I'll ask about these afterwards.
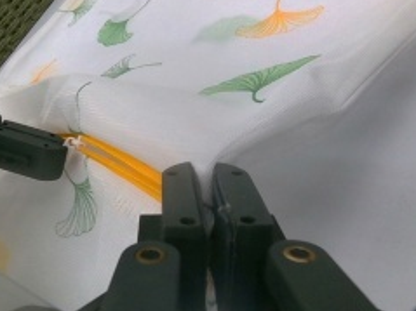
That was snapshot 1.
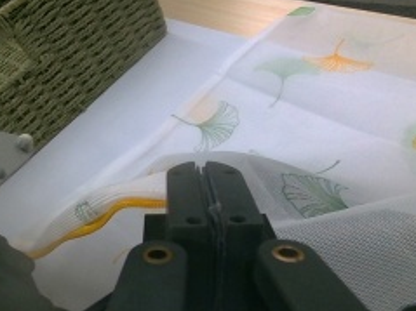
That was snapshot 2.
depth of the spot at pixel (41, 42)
12.7 in
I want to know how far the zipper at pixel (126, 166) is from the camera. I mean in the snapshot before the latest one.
7.4 in
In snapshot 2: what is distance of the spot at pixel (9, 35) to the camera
11.9 in
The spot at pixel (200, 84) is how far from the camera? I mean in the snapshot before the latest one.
10.2 in
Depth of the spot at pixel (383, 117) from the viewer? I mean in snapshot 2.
11.6 in
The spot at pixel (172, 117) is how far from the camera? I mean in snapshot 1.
6.9 in
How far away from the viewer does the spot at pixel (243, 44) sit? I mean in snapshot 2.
15.4 in
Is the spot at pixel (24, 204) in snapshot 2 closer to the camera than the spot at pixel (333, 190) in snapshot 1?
Nope
